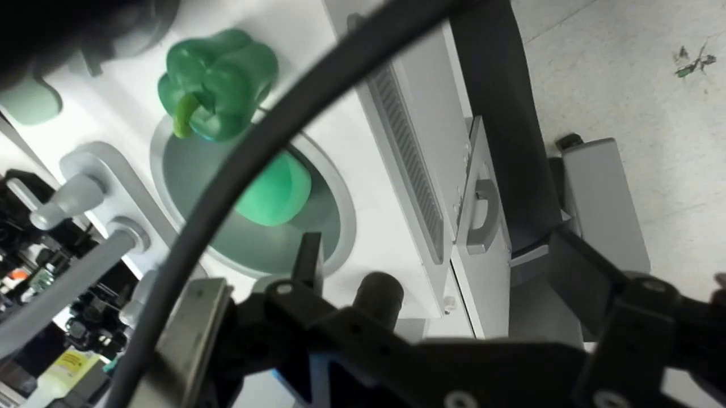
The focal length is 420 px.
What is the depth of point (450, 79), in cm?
45.9
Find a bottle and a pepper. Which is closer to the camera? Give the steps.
Bottle: at (379, 298), depth ≈ 29.2 cm
Pepper: at (227, 79), depth ≈ 19.5 cm
Depths: 19.5 < 29.2
Closer to the camera: pepper
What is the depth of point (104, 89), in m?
0.288
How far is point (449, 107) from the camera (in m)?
0.434
